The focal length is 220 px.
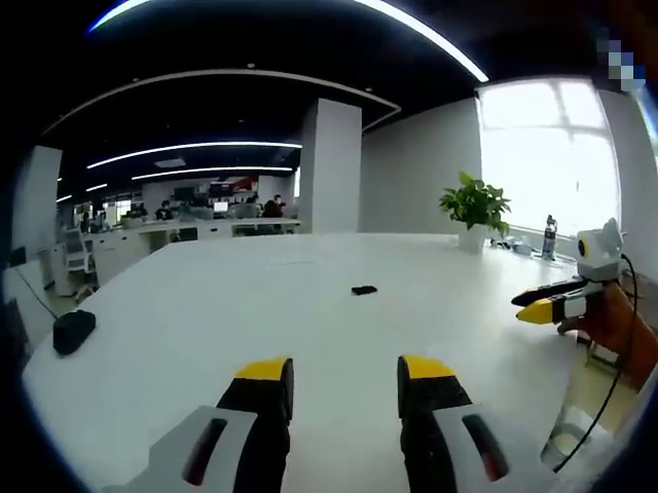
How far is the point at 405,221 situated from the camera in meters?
3.008

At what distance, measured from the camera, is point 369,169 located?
357.9 cm

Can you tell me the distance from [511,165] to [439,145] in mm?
998

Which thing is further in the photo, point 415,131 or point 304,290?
point 415,131

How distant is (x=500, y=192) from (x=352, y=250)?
2.383 feet

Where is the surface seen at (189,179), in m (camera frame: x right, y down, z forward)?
(-3.942, -2.075, 4.525)

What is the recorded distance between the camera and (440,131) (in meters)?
2.247

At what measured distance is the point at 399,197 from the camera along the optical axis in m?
3.059

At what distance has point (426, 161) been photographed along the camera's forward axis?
2.541 metres

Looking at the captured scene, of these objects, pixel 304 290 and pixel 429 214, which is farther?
pixel 429 214

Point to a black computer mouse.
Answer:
(72, 331)

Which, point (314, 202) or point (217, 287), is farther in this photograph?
point (314, 202)

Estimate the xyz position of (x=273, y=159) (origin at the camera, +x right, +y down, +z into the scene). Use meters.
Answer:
(-1.669, -2.551, 5.112)

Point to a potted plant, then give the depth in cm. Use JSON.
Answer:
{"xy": [475, 209], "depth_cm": 79.4}

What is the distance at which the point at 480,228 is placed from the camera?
0.812m

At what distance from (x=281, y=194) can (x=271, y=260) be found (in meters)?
5.162

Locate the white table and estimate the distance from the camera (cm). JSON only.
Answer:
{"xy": [206, 319], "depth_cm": 23.5}

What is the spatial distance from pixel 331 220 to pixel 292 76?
194.1 centimetres

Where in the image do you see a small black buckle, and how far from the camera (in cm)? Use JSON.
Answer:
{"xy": [364, 291], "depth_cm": 35.8}

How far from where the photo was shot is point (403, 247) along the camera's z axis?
84.4 cm

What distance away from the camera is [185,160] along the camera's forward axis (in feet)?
14.111
